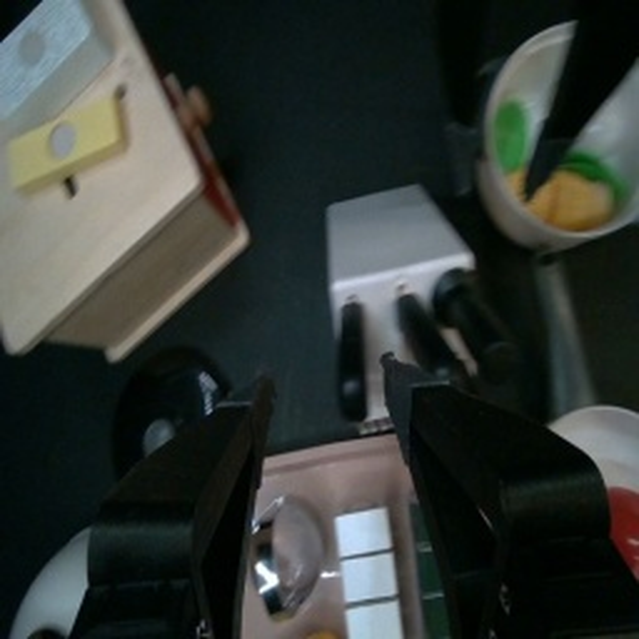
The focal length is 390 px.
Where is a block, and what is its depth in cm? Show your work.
Position in the image: (53, 151)
Opposite edges: (10, 172), (120, 120)
Size in the image = √((120 - 10)² + (172 - 120)²) = 122 px
True size ≈ 6.8 cm
Distance = focal length · true size / size in the image = 390 · 6.8 / 122 = 21.7 cm
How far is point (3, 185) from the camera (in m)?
0.232
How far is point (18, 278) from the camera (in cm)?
22.9
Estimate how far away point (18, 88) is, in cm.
21.2
